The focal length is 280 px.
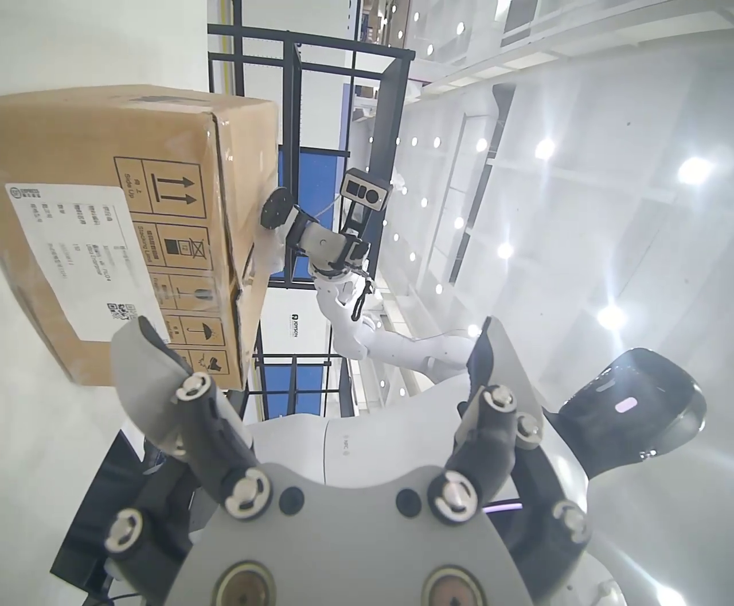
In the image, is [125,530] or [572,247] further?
[572,247]

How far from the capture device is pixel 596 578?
308 millimetres

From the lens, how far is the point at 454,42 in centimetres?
469.5

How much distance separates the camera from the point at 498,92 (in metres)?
4.633

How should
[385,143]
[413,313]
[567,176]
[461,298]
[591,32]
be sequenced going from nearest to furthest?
[385,143], [591,32], [567,176], [461,298], [413,313]

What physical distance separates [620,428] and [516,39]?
566.3 cm

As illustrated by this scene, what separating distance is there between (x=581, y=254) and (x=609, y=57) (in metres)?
2.701

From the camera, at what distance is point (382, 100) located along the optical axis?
0.954 m

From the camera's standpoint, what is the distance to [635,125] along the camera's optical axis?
3209 mm

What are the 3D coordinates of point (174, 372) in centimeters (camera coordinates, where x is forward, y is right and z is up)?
(7.7, -5.0, -1.8)

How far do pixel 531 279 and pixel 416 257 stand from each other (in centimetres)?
279.6

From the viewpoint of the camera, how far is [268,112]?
0.941 feet

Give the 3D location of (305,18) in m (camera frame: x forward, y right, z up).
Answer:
(2.105, -0.369, 2.378)

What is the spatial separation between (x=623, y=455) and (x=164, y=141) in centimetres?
75.7

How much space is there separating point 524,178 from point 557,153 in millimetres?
551

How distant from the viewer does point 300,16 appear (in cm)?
209.2

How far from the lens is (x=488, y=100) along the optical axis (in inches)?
186.90

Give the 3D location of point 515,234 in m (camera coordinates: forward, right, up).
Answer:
(4.777, 2.912, 1.290)

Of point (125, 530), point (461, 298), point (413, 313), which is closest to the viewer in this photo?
point (125, 530)

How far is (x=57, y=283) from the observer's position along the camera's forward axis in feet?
0.602

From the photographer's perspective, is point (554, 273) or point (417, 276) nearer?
point (554, 273)

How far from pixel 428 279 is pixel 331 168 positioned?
4.381 m
